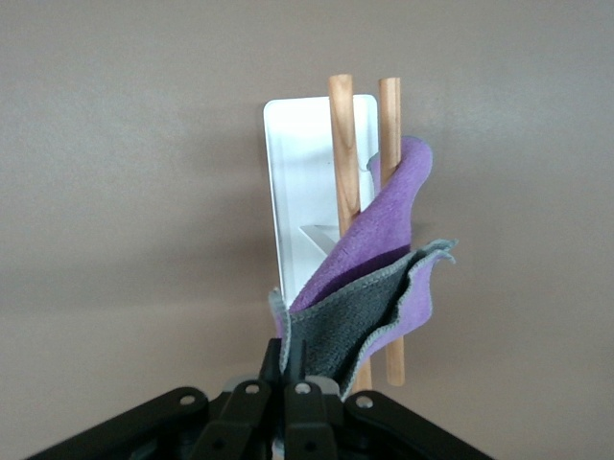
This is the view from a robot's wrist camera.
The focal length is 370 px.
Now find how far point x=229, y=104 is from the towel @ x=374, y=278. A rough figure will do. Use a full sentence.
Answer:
The distance separating the towel @ x=374, y=278 and point x=229, y=104 is roughly 22 centimeters.
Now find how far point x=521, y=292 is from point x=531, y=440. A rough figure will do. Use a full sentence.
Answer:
The distance separating point x=531, y=440 and point x=521, y=292 is roughly 22 centimeters.
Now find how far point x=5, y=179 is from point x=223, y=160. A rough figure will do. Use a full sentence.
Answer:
The distance separating point x=223, y=160 and point x=5, y=179 is roughly 18 centimeters.
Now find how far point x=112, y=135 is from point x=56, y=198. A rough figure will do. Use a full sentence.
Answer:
The distance separating point x=56, y=198 and point x=112, y=135 is roughly 7 centimeters.
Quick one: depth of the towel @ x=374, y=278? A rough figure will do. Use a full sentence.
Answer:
Seen from the camera, the towel @ x=374, y=278 lies at a depth of 19 centimeters.
